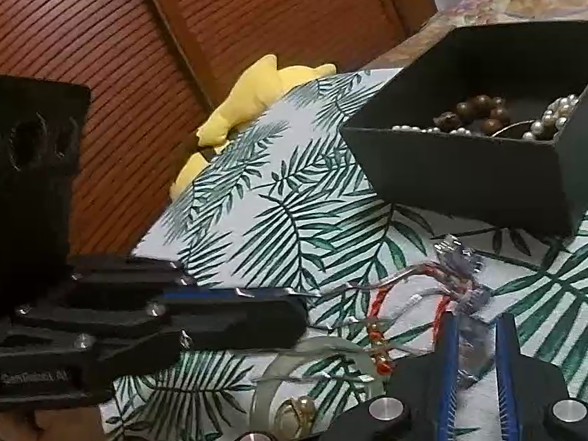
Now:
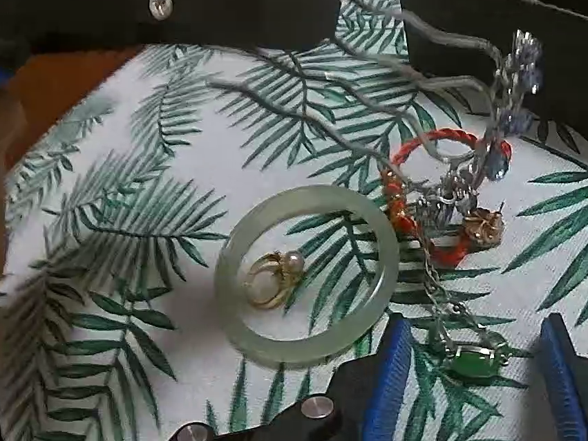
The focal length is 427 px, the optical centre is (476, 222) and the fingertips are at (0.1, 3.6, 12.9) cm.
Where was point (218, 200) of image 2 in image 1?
[245, 357]
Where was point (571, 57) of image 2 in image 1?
[495, 175]
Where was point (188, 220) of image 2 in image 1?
[225, 375]
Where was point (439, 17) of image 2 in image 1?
[384, 163]
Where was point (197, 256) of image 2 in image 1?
[237, 405]
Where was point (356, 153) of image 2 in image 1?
[344, 297]
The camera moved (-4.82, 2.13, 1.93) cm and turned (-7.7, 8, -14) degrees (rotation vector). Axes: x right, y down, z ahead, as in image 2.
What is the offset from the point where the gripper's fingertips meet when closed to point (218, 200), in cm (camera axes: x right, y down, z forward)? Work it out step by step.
Same point in image 1: (245, 357)
Lens distortion: too large to triangulate
Depth ≈ 16.9 cm
Right of the camera ≈ -11.8 cm
Down from the camera ≈ -1.0 cm
From the fingertips = (right, down, depth) − fingertips = (-11.8, -1.0, 16.9) − (0.1, 3.6, 12.9) = (-11.9, -4.6, 4.0) cm
Would the fingertips close on that exact spot? no
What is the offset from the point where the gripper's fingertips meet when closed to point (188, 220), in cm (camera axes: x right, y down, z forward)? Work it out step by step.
Same point in image 1: (225, 375)
Lens distortion: too large to triangulate
Depth ≈ 16.2 cm
Right of the camera ≈ -13.1 cm
Down from the camera ≈ -0.1 cm
From the fingertips = (right, down, depth) − fingertips = (-13.1, -0.1, 16.2) − (0.1, 3.6, 12.9) = (-13.2, -3.7, 3.3) cm
Would the fingertips close on that exact spot? no
